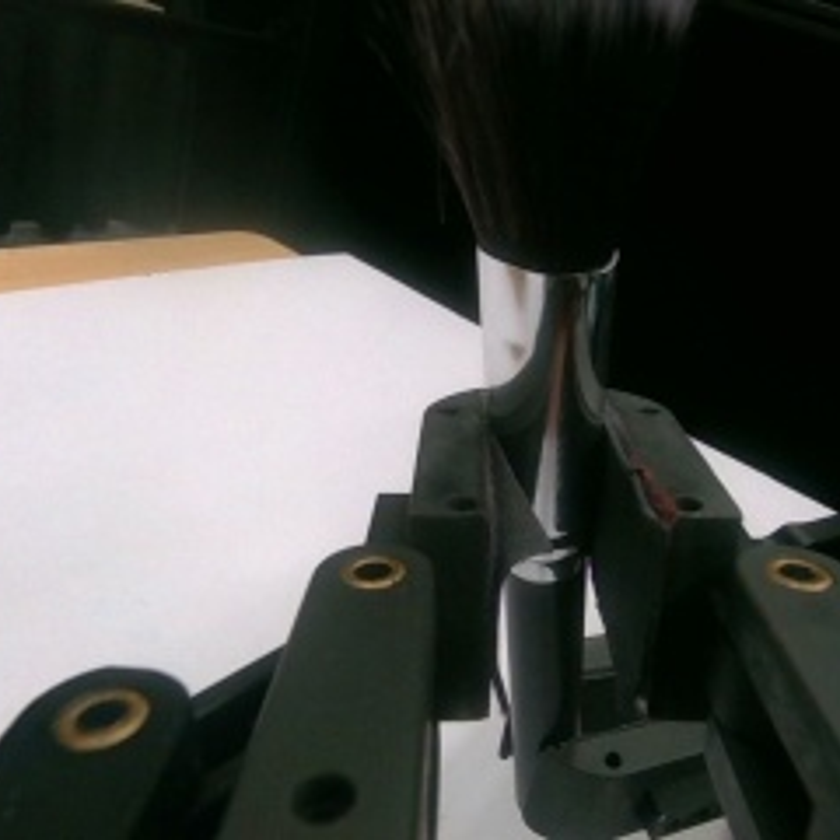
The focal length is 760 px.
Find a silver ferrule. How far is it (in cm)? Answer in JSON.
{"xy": [544, 309], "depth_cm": 8.3}
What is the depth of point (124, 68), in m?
2.010
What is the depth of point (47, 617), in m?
0.238
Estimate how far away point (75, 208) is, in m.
2.074
